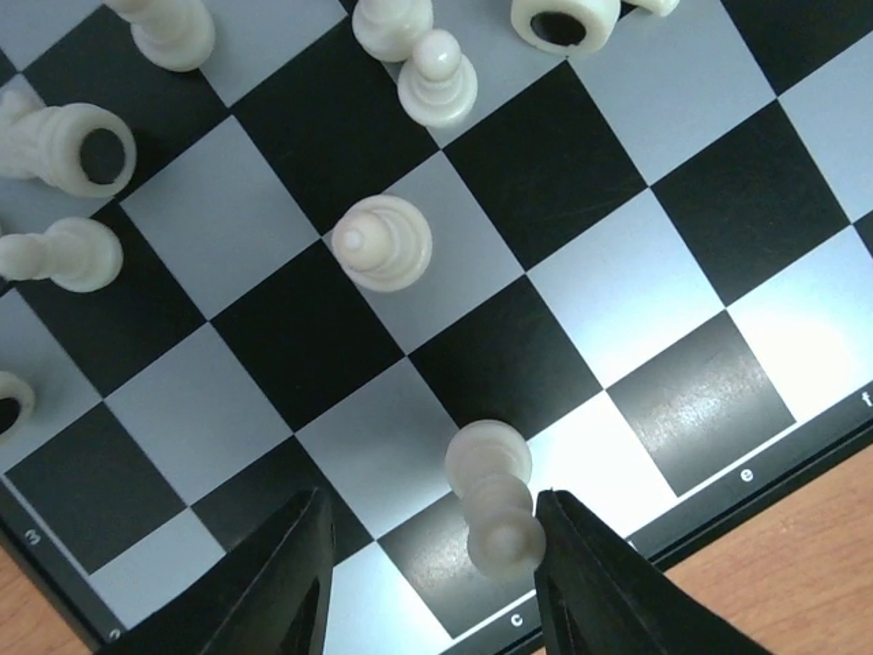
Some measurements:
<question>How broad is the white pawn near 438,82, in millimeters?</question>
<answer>roughly 16 mm</answer>
